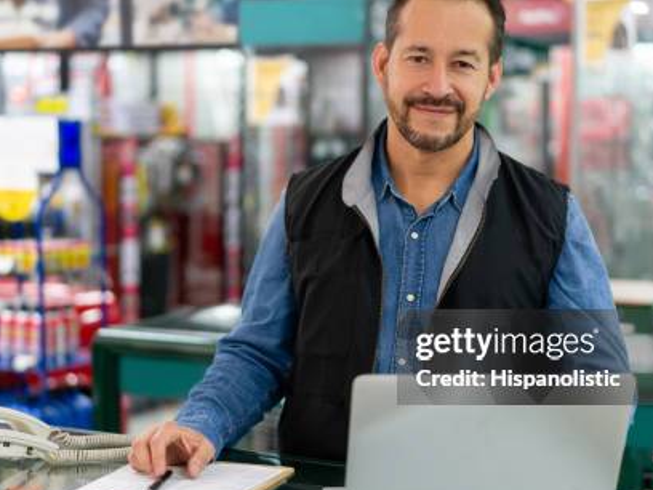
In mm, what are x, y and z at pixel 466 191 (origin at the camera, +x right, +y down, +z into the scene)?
(274, -105, 2530)

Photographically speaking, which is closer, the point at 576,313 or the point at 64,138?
the point at 576,313

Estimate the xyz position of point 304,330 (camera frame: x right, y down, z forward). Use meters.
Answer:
(-0.04, 0.17, 2.58)

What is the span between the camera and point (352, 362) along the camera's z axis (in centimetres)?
253

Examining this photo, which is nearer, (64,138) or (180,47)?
(64,138)

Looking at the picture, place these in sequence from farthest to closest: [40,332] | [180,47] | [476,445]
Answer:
[180,47]
[40,332]
[476,445]

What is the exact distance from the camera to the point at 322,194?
261cm

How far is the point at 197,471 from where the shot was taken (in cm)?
221

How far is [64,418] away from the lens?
6.27m

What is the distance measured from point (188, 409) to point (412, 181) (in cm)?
62

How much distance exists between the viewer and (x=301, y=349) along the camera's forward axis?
2583mm

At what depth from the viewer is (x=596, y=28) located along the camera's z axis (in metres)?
7.04

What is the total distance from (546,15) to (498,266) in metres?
7.70

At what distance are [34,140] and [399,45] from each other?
4.20m

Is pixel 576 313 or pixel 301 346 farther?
pixel 301 346

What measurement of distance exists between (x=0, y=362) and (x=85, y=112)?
8.46ft

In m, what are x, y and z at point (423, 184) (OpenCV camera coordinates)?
(0.19, -0.12, 2.53)

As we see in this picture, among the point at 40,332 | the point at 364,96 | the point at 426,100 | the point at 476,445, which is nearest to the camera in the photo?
the point at 476,445

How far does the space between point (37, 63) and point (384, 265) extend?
30.7 ft

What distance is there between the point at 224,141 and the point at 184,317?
6.04m

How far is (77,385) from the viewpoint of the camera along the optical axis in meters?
6.66

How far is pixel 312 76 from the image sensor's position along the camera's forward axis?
308 inches

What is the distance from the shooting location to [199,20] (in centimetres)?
1019
